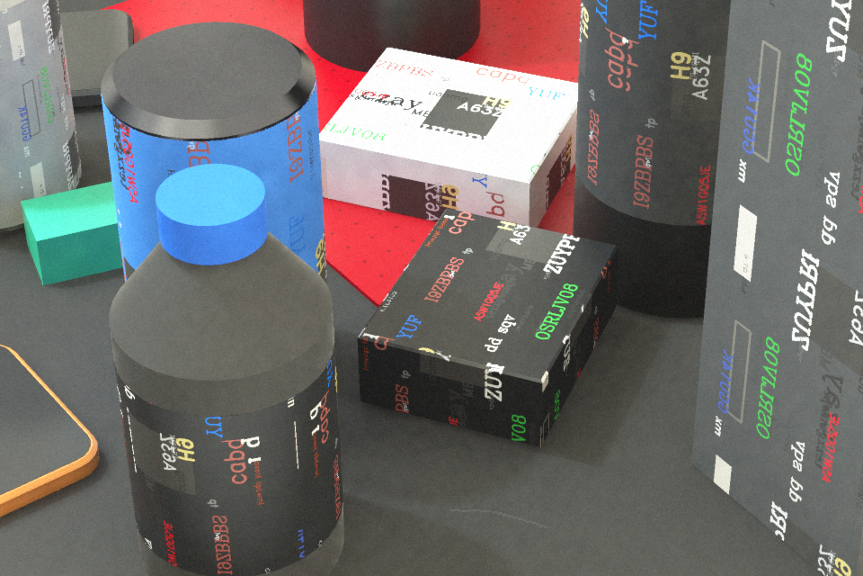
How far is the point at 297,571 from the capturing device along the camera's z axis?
24.24 inches

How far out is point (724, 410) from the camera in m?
0.640

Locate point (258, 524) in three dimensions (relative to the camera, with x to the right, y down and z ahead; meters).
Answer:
(-0.050, 0.068, 0.597)

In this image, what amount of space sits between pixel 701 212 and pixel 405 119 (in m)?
0.136

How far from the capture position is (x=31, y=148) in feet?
2.477

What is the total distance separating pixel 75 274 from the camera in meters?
0.751

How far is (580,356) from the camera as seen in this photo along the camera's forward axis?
0.695m

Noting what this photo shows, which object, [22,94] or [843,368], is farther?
[22,94]

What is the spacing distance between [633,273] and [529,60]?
175 mm

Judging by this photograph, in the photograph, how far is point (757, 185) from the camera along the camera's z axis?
0.584 meters

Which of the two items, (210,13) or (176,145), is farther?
(210,13)

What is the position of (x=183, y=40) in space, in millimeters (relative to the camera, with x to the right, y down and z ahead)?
(-78, -77, 646)

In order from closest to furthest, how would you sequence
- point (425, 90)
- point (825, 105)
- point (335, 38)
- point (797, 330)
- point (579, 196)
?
point (825, 105) → point (797, 330) → point (579, 196) → point (425, 90) → point (335, 38)

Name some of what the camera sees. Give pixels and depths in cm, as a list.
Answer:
- bottle [228,390]: 56.5 cm

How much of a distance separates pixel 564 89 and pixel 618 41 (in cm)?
12.5

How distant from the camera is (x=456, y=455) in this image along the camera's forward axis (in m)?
0.672

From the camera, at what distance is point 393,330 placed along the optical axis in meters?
0.676

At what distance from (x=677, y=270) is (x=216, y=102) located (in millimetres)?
185
